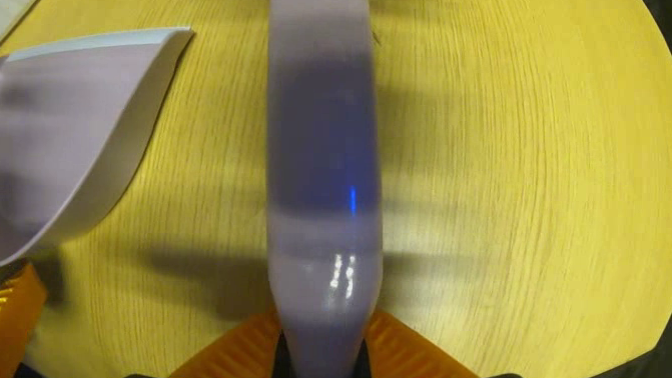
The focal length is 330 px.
[request] What's farther from the viewpoint: the surface at (285,87) or the surface at (504,185)?
1: the surface at (285,87)
2: the surface at (504,185)
[reply] 2
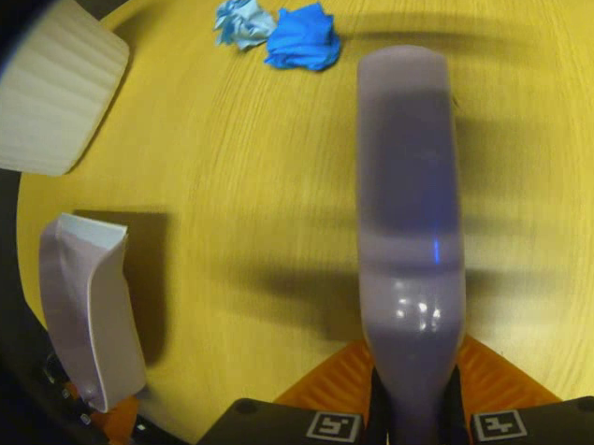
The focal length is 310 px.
[request] What's farther from the viewpoint: the surface at (562,53) or the surface at (209,395)?
1: the surface at (562,53)
2: the surface at (209,395)
[reply] 2
